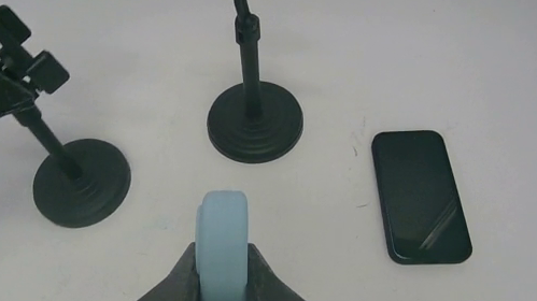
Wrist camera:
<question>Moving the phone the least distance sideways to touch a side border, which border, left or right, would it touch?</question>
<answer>right</answer>
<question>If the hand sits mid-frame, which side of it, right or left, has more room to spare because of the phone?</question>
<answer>left</answer>
